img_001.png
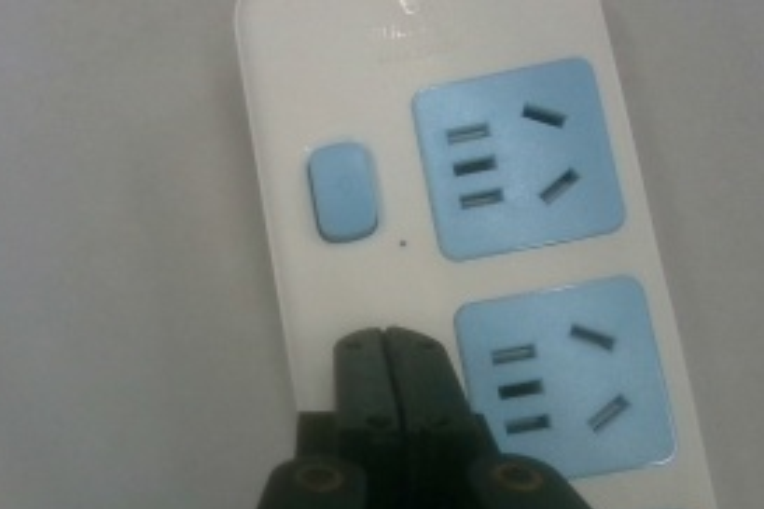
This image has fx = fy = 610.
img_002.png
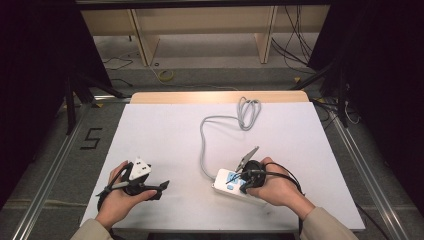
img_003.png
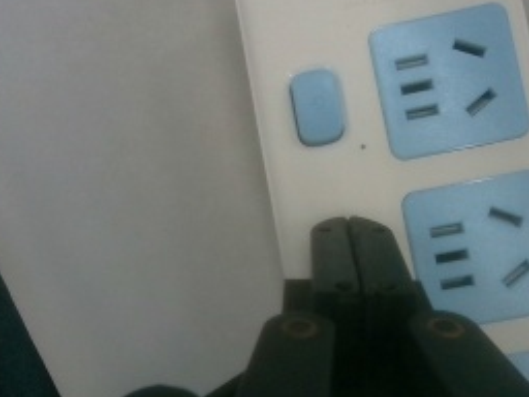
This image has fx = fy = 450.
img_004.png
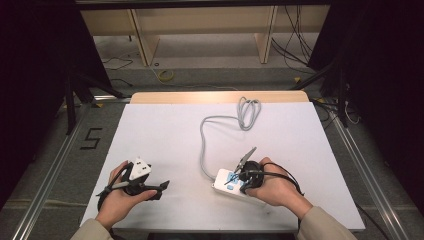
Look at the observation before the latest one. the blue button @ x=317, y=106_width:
0.012 m
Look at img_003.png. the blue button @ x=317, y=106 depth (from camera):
0.109 m
